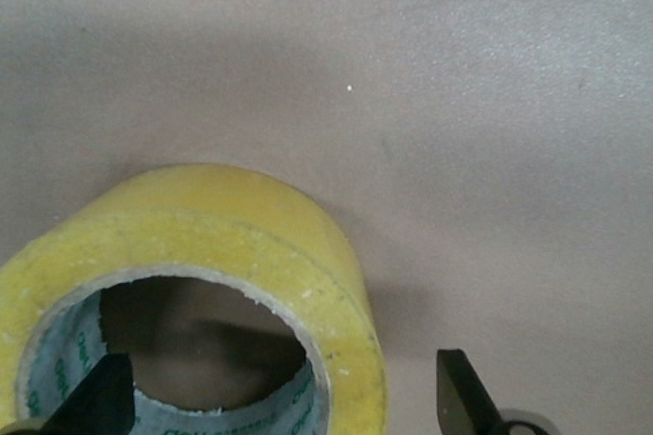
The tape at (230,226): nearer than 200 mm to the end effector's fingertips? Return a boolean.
True
